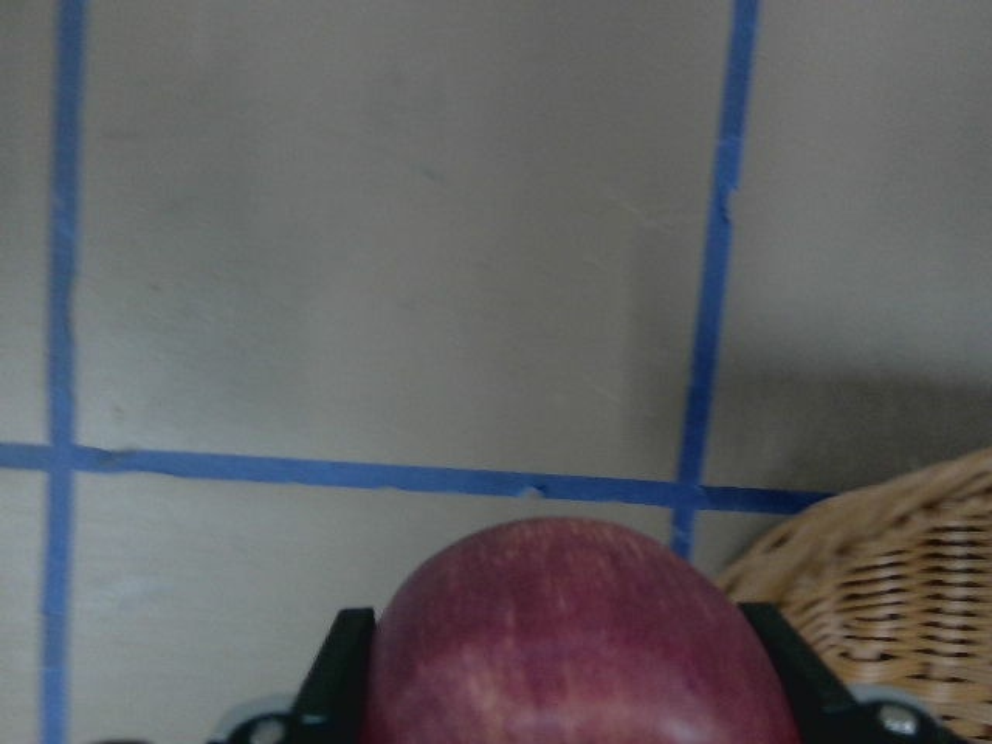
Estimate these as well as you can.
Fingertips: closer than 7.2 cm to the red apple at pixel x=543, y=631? Yep
